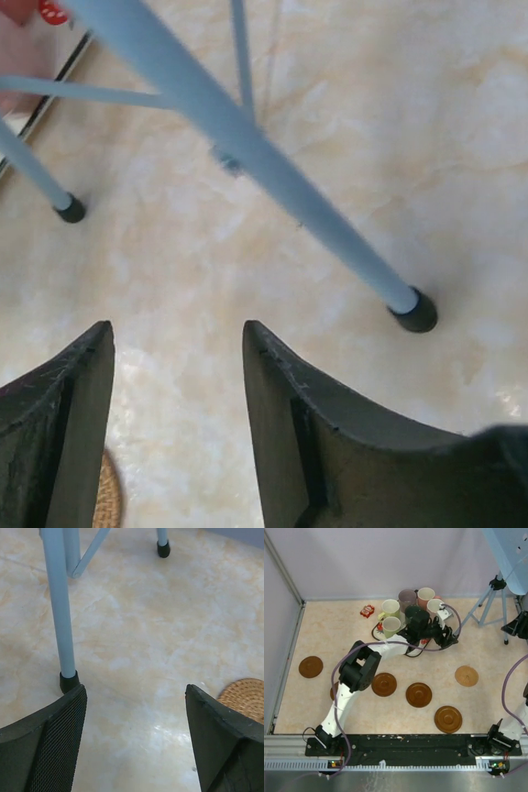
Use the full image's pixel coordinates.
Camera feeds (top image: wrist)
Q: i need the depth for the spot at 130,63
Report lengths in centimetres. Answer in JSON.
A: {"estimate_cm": 11.0}
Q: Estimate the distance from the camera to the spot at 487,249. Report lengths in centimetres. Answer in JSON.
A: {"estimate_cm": 25.7}
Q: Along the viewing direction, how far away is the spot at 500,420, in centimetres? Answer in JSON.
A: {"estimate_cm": 24.4}
